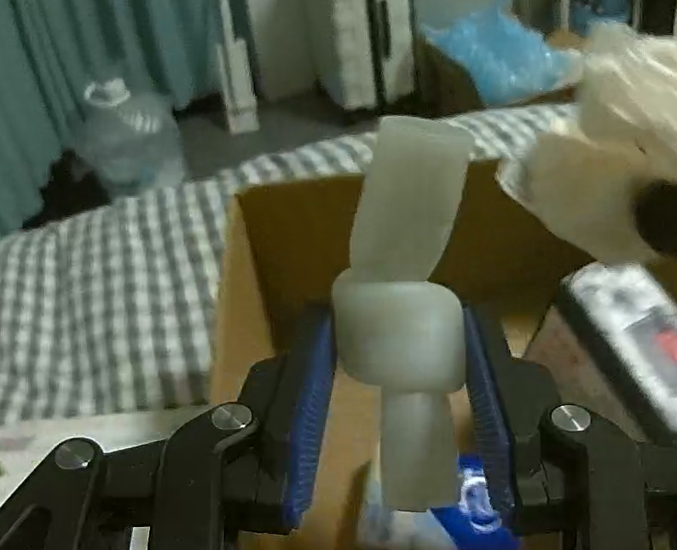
[INFO] depth order point [110, 74] vs point [592, 157] - farther: point [110, 74]
[INFO] distance between point [592, 157] and point [584, 454]: 6.9 centimetres
[INFO] depth reading for point [315, 523]: 23.6 centimetres
[INFO] nearest to cam (point [301, 239]|point [423, 294]): point [423, 294]
[INFO] greater camera distance (point [16, 286], point [584, 454]): point [16, 286]
